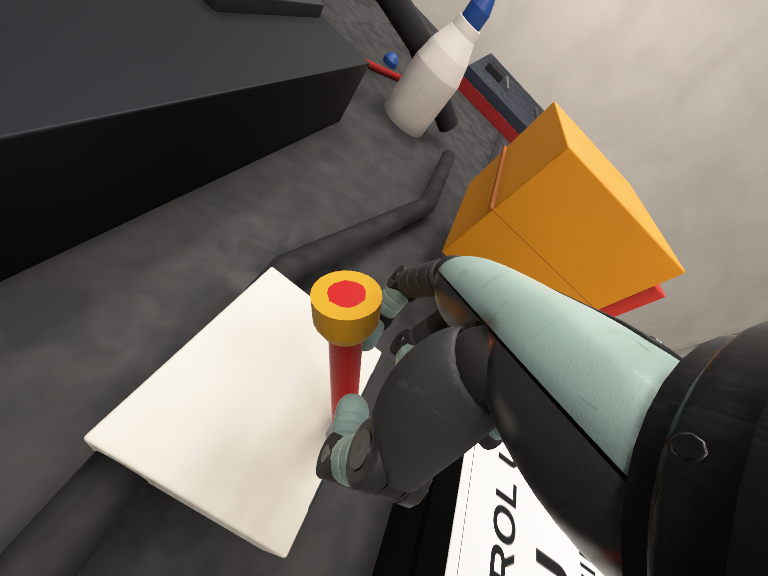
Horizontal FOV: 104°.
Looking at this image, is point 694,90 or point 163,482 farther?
point 694,90

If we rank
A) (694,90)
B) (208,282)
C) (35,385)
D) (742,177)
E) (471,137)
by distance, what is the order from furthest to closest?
(742,177) → (694,90) → (471,137) → (208,282) → (35,385)

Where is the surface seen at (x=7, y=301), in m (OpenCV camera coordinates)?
(-0.273, 0.010, 0.218)

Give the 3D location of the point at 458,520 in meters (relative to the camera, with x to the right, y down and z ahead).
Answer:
(0.058, 0.180, 0.233)

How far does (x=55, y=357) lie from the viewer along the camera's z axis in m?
0.218

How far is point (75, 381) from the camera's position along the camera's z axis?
21.8 centimetres

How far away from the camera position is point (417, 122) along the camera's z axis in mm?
746

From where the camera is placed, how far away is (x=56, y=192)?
208 mm

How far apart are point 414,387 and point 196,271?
0.303 meters

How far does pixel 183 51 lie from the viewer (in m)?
0.274

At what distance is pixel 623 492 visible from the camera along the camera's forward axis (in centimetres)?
4.2

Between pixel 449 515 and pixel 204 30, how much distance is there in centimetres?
50.5

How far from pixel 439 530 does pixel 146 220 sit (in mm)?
386

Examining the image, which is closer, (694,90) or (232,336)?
(232,336)

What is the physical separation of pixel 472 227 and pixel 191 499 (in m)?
0.355

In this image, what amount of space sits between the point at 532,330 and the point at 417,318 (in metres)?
0.392

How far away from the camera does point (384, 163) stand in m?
0.630

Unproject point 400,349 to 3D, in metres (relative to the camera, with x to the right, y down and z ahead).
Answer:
(0.008, 0.031, 0.154)

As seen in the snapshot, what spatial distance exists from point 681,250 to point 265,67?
3477mm

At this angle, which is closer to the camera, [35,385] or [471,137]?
[35,385]

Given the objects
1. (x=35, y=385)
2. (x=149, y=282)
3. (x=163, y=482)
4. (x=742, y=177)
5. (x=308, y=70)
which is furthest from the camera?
(x=742, y=177)

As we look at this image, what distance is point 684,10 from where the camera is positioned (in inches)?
70.64

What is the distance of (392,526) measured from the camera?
279mm
